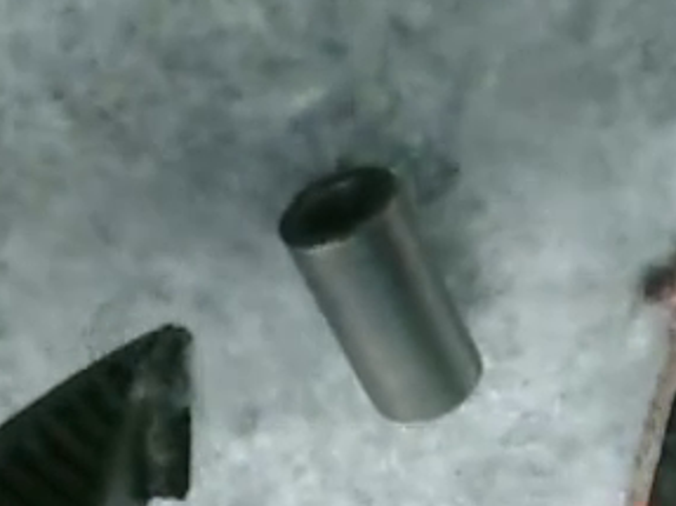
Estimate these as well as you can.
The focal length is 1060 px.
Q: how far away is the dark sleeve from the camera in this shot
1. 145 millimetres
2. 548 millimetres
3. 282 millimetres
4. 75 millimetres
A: 1. 145 millimetres
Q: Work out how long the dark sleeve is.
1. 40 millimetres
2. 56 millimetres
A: 1. 40 millimetres
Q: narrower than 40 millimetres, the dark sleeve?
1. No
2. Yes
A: 2. Yes
